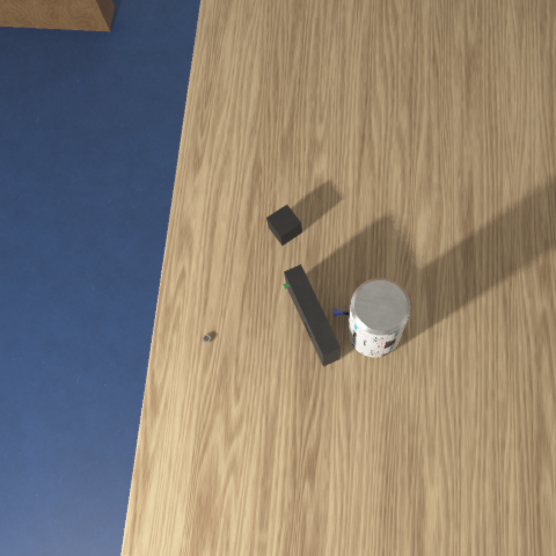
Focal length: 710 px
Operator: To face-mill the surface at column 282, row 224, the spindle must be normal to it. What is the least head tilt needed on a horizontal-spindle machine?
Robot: 89 deg
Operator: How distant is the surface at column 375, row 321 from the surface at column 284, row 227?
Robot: 20.4 cm
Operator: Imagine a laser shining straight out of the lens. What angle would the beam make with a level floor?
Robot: 71 deg
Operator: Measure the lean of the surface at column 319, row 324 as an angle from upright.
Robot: 90 deg
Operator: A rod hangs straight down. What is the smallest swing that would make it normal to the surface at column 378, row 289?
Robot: 0 deg
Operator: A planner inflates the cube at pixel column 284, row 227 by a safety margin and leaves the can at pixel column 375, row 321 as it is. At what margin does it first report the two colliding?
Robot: 13.1 cm
